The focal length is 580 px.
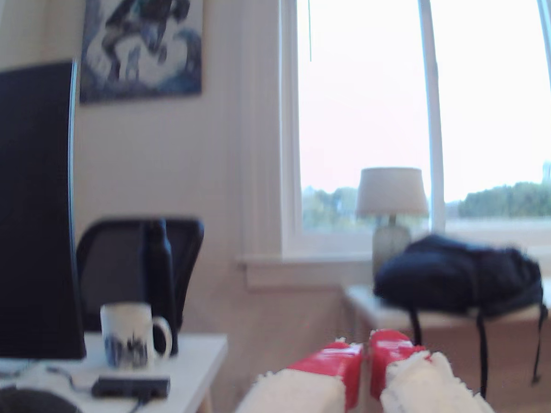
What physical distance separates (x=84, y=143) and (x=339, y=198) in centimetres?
65.5

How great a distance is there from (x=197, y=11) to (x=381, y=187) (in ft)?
2.116

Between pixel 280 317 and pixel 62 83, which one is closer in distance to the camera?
pixel 62 83

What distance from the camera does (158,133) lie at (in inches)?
53.72

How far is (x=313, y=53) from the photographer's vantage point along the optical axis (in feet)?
4.645

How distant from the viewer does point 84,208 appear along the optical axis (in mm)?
1355

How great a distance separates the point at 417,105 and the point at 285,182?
400 mm

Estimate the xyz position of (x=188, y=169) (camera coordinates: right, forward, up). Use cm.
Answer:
(-21.0, 136.5, 9.1)

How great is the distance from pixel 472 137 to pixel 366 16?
0.426 meters

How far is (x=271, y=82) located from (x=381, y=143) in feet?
1.032

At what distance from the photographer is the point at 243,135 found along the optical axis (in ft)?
4.499

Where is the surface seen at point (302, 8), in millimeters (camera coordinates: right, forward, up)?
(64, 1417, 524)

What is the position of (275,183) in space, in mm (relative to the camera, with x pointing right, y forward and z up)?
(-1, 1369, 55)

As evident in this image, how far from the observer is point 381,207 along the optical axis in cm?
130.3

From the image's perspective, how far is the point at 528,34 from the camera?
143.9 cm

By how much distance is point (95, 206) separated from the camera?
135.7 cm

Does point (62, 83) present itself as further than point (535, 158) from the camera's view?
No

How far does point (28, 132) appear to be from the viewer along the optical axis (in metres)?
0.506

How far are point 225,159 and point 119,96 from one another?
1.048ft

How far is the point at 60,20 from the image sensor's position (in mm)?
1361
